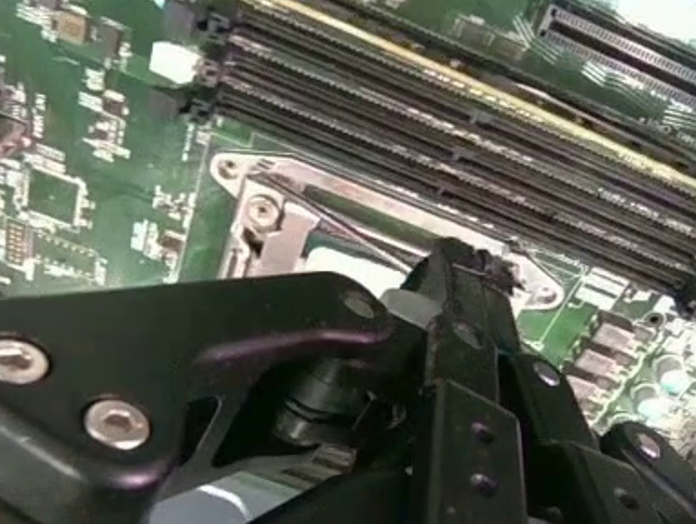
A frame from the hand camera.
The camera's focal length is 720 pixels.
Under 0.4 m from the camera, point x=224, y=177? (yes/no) Yes
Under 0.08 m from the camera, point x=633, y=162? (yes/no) No
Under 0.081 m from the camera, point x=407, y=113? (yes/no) No
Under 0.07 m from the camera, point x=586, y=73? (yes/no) No
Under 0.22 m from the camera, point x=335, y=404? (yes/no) Yes
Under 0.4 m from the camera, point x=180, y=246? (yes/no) Yes
